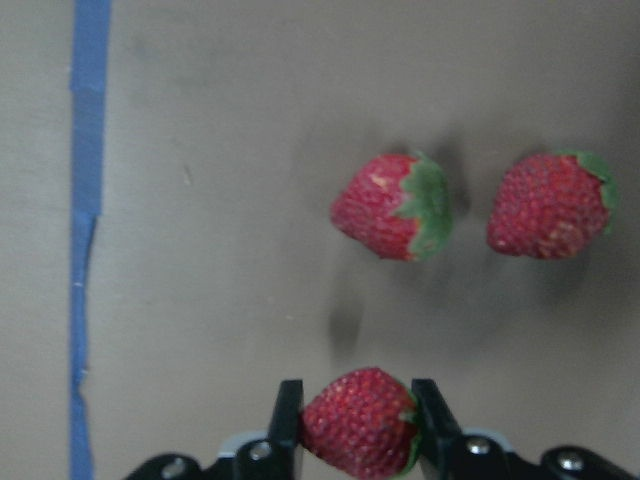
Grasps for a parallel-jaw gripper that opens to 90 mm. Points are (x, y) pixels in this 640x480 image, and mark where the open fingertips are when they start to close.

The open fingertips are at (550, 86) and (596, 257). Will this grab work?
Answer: Yes

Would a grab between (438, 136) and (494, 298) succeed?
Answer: No

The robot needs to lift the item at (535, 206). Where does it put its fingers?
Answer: [[477, 273], [585, 109]]

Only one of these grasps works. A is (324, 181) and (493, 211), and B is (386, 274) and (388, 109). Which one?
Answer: B

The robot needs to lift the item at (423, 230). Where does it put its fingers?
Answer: [[309, 247], [467, 144]]

